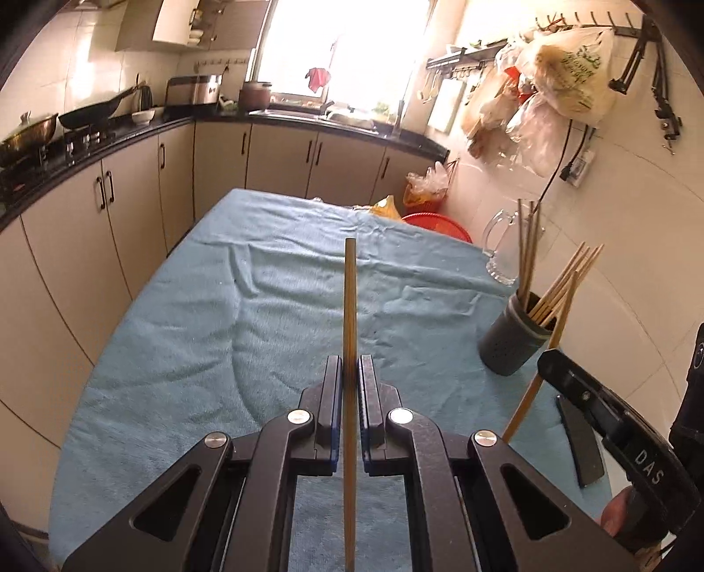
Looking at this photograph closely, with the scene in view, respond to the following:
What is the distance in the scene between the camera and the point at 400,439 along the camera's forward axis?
2.84 inches

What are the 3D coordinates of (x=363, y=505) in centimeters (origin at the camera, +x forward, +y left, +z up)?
(17.5, -1.1, -17.7)

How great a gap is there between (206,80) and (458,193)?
1.483m

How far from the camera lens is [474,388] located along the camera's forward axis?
29.9cm

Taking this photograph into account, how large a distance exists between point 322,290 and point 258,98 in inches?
65.93

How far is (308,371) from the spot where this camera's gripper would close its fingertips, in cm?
14.9

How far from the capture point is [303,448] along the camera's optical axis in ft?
0.224

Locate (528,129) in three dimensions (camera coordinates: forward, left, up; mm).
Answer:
(533, -502, 460)

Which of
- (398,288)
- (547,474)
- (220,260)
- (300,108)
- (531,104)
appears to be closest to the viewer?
(547,474)

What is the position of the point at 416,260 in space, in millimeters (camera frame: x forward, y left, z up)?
(490, -123, 60)

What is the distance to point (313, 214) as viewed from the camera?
523 millimetres

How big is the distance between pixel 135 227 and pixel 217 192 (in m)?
0.626

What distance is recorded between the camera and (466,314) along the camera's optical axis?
16.03 inches

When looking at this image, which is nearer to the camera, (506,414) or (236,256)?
(506,414)

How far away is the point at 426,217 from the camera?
3.271 ft

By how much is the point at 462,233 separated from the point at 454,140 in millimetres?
693

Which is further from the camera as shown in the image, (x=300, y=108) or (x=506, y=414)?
(x=300, y=108)

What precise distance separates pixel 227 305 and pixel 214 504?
27.9 centimetres

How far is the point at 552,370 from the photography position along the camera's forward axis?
11.8cm

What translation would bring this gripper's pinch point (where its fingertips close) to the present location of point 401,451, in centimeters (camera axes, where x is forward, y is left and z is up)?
(-6.3, -1.5, -1.1)

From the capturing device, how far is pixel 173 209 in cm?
121.9

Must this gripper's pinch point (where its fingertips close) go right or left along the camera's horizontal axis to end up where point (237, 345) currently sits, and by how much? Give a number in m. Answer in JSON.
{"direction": "left", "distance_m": 0.118}

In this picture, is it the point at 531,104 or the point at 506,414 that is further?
the point at 531,104

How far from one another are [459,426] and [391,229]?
1.368 ft

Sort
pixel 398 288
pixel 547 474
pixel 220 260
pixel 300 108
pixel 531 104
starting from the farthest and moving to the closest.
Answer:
pixel 300 108
pixel 531 104
pixel 398 288
pixel 220 260
pixel 547 474

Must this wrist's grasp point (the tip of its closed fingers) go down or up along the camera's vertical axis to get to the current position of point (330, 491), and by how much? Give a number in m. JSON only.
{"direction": "down", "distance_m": 0.129}

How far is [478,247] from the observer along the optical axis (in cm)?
62.9
